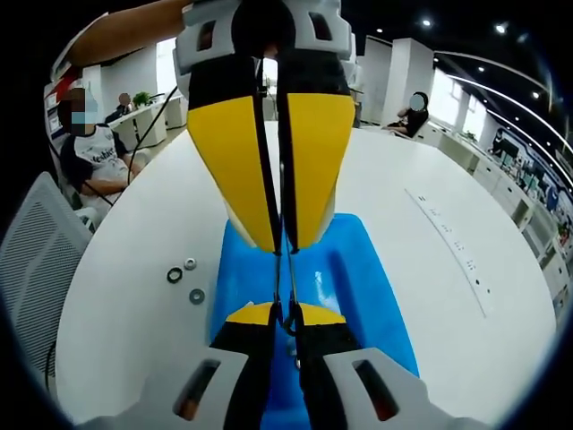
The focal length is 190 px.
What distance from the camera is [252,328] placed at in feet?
0.25

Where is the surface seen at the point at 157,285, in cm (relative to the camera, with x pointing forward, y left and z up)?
(15.3, 13.7, -6.9)

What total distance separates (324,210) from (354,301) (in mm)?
135

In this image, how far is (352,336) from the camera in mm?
68

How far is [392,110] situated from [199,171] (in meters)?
4.32

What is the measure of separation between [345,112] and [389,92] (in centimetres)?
466.1

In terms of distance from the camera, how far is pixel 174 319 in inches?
5.17

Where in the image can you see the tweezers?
[277, 271]

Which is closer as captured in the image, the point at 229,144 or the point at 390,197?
the point at 229,144

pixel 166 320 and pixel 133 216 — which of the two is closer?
pixel 166 320

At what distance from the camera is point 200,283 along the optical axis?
16.4 cm

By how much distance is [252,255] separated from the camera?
19.0 centimetres

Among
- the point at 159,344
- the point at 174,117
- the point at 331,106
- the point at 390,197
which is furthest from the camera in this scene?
the point at 174,117

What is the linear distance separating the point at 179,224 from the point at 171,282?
88 mm

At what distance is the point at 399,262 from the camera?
19.8 cm

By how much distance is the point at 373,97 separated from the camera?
11.266ft

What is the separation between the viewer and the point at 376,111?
12.021ft

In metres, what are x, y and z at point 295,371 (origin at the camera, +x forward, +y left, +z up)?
(0.110, -0.005, -0.117)
